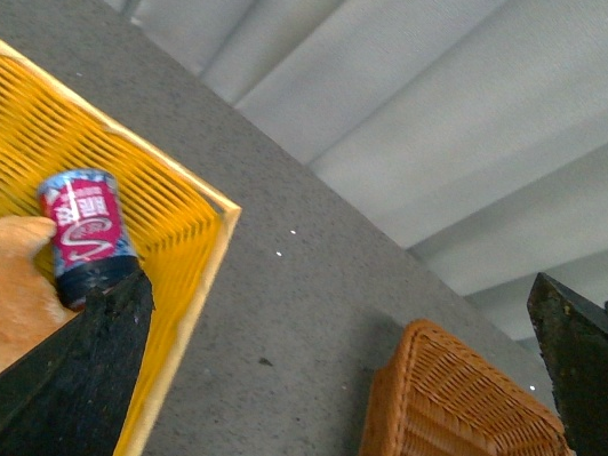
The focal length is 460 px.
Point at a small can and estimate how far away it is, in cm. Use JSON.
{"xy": [86, 231], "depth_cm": 26.5}
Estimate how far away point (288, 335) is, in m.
0.393
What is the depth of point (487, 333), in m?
0.586
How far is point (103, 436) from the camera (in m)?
0.080
